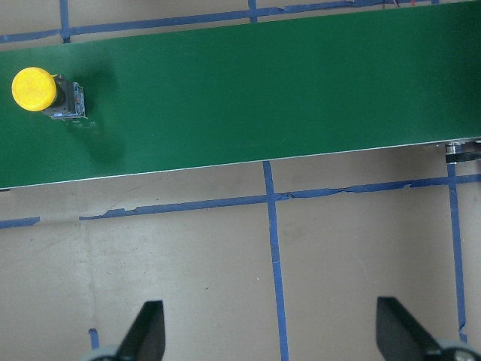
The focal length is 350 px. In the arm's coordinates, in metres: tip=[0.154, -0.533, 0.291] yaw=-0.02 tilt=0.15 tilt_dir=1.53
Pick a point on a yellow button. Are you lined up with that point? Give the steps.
Yellow button: at (34, 88)
Going straight down, the gripper lands at: (251, 234)
Error right in the image ≈ -0.197 m
Error up in the image ≈ 0.151 m
Image right, in the arm's axes = (cos(yaw), sin(yaw)) = (cos(-0.02), sin(-0.02)) = (1.000, -0.020)
Image up, in the arm's axes = (-sin(yaw), cos(yaw)) = (0.020, 1.000)
Move = error right × image right + error up × image up = -0.197 × (1.000, -0.020) + 0.151 × (0.020, 1.000) = (-0.194, 0.155) m
New position = tip + move = (0.154, -0.533) + (-0.194, 0.155) = (-0.040, -0.378) m
Distance to move = √((-0.194)² + 0.155²) = 0.248 m
Lined up (within 0.02 m)? 0.248 ≥ 0.02, so no
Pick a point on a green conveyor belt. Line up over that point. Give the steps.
Green conveyor belt: at (363, 80)
Going straight down, the gripper lands at: (251, 234)
Error right in the image ≈ 0.123 m
Error up in the image ≈ 0.173 m
Image right, in the arm's axes = (cos(yaw), sin(yaw)) = (cos(-0.02), sin(-0.02)) = (1.000, -0.020)
Image up, in the arm's axes = (-sin(yaw), cos(yaw)) = (0.020, 1.000)
Move = error right × image right + error up × image up = 0.123 × (1.000, -0.020) + 0.173 × (0.020, 1.000) = (0.126, 0.171) m
New position = tip + move = (0.154, -0.533) + (0.126, 0.171) = (0.280, -0.362) m
Distance to move = √(0.126² + 0.171²) = 0.212 m
Already lined up (within 0.02 m)? 0.212 ≥ 0.02, so no
